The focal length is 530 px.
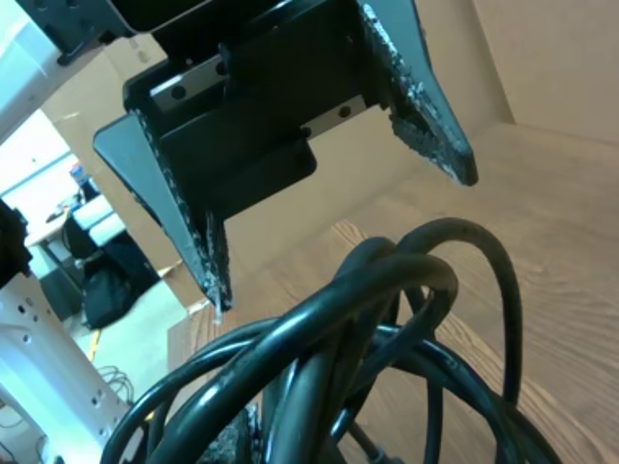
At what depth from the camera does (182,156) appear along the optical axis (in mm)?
215

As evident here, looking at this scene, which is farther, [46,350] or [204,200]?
[46,350]

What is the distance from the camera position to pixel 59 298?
11.931ft

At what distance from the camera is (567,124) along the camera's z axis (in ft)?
3.019

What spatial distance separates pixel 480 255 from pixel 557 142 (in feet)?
1.011

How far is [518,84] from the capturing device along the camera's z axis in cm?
98.9

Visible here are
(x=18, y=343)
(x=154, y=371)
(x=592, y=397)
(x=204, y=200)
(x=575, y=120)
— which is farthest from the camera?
(x=154, y=371)

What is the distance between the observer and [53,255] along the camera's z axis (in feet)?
11.646

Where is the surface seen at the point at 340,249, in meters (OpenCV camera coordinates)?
(0.056, 0.031, 0.975)

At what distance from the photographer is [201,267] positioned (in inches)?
6.44

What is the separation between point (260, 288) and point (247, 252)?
99 mm

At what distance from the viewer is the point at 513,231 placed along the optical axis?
2.521ft

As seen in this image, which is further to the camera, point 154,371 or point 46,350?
point 154,371

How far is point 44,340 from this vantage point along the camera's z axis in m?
0.416

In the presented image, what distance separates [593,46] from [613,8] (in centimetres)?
7.5

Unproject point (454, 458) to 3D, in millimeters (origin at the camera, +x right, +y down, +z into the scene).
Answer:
(137, 214, 505)

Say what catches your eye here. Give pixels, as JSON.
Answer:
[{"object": "cables", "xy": [317, 373]}]

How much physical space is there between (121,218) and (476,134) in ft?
2.410
